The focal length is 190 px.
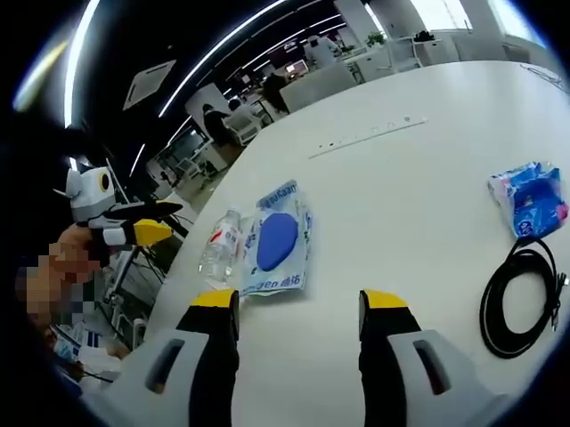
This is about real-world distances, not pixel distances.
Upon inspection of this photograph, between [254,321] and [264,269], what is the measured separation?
7.9cm

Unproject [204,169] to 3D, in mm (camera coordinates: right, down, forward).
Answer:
(-2275, -964, 4301)

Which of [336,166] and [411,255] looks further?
[336,166]

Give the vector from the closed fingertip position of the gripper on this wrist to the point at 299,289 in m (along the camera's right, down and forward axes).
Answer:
(-0.005, 0.047, 0.091)

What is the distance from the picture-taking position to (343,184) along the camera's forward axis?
0.311 meters

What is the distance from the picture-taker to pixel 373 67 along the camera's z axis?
198.9 cm

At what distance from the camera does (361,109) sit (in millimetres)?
501

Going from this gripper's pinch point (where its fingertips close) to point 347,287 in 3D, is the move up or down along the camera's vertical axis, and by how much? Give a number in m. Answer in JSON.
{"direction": "down", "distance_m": 0.032}

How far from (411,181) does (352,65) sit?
2.993 meters

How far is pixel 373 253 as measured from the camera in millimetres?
199

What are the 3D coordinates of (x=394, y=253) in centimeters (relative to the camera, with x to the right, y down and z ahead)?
(11.0, 5.1, 18.2)

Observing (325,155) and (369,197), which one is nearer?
(369,197)

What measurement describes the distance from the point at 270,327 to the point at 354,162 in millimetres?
309

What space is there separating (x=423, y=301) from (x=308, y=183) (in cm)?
29.3

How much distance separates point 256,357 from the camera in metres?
0.174

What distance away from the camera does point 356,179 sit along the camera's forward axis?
30.3 cm

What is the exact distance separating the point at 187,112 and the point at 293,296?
6.018m

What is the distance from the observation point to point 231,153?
3565 millimetres

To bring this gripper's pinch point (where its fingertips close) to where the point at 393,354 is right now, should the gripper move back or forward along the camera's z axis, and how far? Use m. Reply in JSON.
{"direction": "back", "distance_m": 0.085}

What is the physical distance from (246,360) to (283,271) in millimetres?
137

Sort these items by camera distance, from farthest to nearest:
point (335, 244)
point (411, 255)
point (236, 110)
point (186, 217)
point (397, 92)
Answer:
point (236, 110) → point (186, 217) → point (397, 92) → point (335, 244) → point (411, 255)

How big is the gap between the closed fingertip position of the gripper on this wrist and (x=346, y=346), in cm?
9.0

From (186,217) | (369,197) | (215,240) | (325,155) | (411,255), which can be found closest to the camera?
(411,255)

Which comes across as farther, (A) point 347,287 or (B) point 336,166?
(B) point 336,166

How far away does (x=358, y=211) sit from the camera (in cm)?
25.5

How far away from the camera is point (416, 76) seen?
20.12 inches

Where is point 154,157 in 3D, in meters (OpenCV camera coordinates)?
(-4.231, -1.504, 4.382)
